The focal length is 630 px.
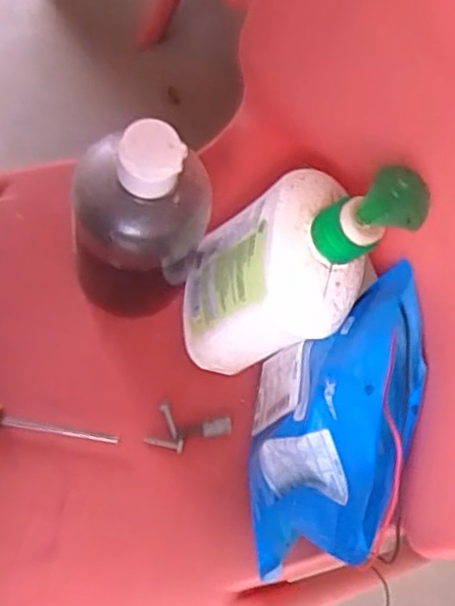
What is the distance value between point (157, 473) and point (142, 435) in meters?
0.026

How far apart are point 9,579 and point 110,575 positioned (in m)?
0.057

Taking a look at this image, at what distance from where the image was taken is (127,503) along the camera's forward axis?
381 mm

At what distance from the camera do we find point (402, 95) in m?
0.310

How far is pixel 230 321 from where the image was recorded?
367 mm

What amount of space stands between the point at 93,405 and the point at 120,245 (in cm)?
12.6

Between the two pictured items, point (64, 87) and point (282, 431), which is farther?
point (64, 87)

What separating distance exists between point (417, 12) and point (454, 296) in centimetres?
13.0

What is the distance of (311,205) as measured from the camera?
330mm

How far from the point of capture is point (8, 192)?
444mm

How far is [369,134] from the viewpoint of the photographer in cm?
33.3

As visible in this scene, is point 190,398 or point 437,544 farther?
point 190,398

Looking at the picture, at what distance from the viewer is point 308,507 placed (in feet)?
1.069

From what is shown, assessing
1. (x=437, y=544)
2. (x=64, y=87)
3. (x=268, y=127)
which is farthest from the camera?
(x=64, y=87)

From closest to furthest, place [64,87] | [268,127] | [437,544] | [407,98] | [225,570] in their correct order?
[437,544] < [407,98] < [225,570] < [268,127] < [64,87]

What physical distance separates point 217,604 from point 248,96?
1.007ft

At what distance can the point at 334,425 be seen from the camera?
31.5 cm

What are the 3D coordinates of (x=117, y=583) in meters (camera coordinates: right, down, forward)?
(-0.063, 0.161, 0.358)

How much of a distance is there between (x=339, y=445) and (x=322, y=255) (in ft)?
0.316

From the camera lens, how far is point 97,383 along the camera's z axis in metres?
0.416

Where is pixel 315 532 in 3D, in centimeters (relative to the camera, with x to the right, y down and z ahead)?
(4.3, 11.2, 30.7)

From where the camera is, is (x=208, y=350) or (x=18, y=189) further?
(x=18, y=189)

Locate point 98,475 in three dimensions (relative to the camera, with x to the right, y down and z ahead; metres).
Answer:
(-0.080, 0.107, 0.387)
